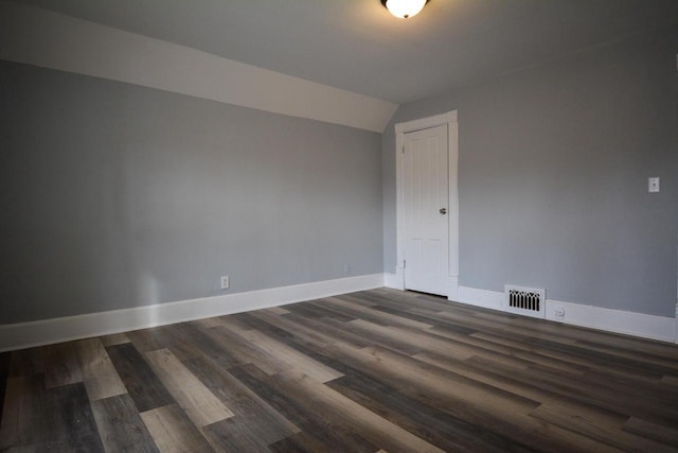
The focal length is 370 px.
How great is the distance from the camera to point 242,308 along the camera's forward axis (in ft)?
12.7

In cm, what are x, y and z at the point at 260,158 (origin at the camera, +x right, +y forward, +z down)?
(-87, 402, -75)

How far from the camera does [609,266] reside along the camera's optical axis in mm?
3102

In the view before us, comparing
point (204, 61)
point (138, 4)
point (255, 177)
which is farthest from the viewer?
point (255, 177)

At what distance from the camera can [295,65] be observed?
11.6ft

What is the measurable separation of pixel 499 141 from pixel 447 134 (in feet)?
2.15

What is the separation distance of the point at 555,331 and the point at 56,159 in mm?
4373

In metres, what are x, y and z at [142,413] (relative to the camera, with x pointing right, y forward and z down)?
(-1.01, 1.87, 0.95)

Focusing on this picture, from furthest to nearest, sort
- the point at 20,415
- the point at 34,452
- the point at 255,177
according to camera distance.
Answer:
the point at 255,177 → the point at 20,415 → the point at 34,452

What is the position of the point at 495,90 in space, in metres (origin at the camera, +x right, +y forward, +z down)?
(1.64, 3.84, -1.43)

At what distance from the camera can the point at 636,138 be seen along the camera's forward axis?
296cm

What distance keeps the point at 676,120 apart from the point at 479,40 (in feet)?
5.24

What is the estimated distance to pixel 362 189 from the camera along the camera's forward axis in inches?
196

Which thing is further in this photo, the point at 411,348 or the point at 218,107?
the point at 218,107

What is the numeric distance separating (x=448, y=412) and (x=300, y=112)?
3.48 m

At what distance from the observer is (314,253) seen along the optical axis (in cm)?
448

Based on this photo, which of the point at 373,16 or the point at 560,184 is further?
the point at 560,184

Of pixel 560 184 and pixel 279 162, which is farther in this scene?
pixel 279 162

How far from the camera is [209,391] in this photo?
6.88 feet

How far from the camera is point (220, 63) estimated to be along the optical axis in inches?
134

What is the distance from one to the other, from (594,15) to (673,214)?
1.61m

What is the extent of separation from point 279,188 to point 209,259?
1105 millimetres

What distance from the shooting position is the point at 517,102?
3.68 meters
